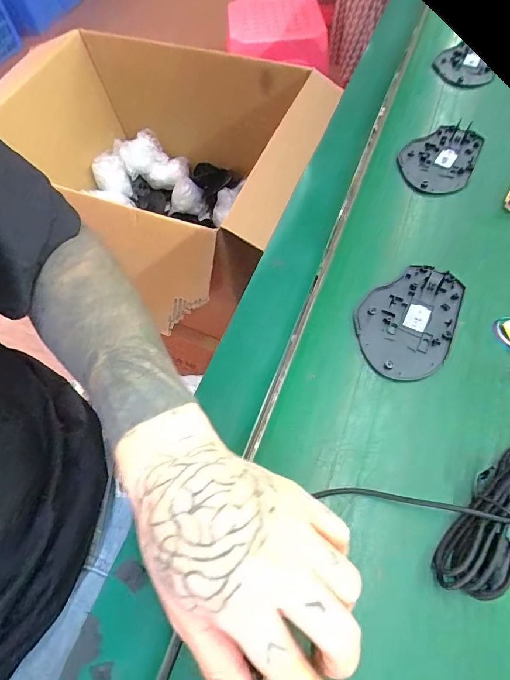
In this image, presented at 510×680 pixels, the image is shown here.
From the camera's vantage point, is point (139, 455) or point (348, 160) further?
point (348, 160)

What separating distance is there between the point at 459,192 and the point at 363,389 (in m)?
0.244

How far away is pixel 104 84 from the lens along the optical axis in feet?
2.985

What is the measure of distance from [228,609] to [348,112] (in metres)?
0.432

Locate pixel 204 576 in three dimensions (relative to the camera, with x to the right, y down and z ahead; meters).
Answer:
(-0.023, 0.106, 0.173)

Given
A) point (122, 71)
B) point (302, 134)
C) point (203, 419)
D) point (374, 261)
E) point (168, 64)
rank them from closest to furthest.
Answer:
1. point (203, 419)
2. point (374, 261)
3. point (302, 134)
4. point (168, 64)
5. point (122, 71)

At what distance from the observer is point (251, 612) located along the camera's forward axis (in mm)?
168

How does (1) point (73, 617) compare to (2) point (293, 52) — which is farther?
(2) point (293, 52)

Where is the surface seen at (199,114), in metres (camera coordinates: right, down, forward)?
(-0.120, -0.484, 0.832)

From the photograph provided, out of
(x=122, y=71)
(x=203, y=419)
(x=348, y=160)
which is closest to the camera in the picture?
(x=203, y=419)

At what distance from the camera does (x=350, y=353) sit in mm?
297

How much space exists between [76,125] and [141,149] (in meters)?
0.279

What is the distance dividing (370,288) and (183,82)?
0.691 meters

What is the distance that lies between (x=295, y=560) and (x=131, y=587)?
108 millimetres

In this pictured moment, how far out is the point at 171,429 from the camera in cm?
21.5

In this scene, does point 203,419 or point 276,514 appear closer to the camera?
point 276,514

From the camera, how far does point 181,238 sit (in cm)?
52.8

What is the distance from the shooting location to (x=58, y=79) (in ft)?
3.108

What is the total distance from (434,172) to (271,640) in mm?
417

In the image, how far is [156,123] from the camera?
3.066 ft

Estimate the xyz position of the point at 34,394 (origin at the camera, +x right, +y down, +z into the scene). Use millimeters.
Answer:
(-214, 53, 374)

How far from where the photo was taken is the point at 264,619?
17.0 centimetres

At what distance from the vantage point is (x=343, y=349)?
299mm
